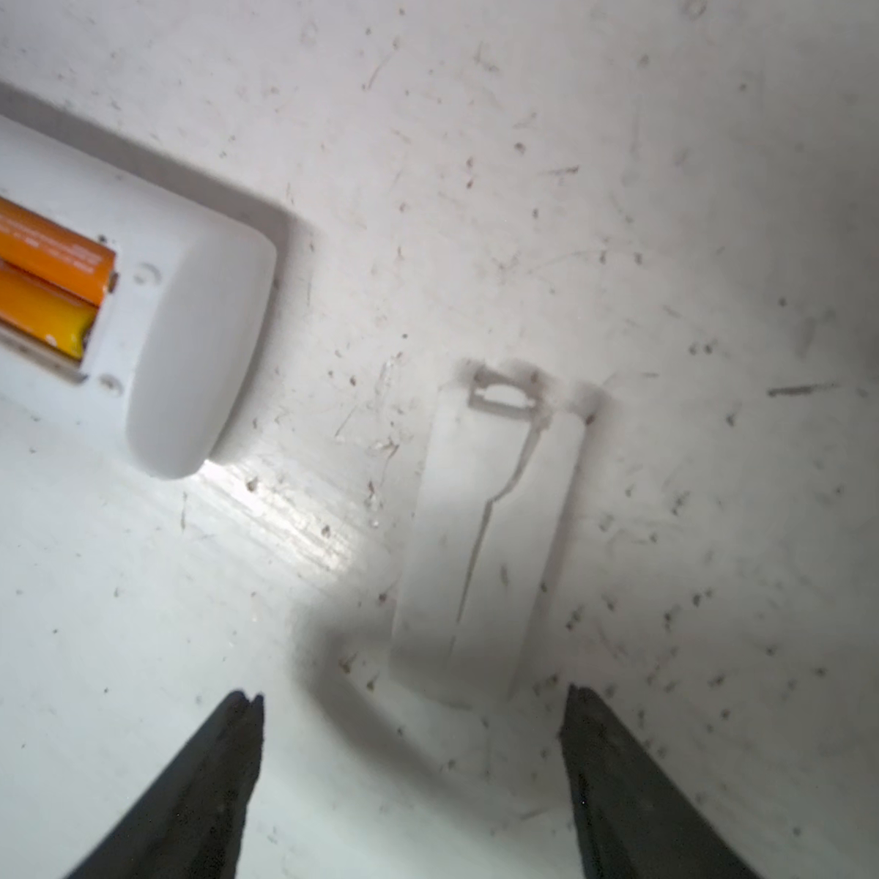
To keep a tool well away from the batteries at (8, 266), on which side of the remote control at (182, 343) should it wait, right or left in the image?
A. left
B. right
B.
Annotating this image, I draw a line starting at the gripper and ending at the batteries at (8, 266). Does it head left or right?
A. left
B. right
A.
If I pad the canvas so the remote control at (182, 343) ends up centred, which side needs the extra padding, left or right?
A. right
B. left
B.
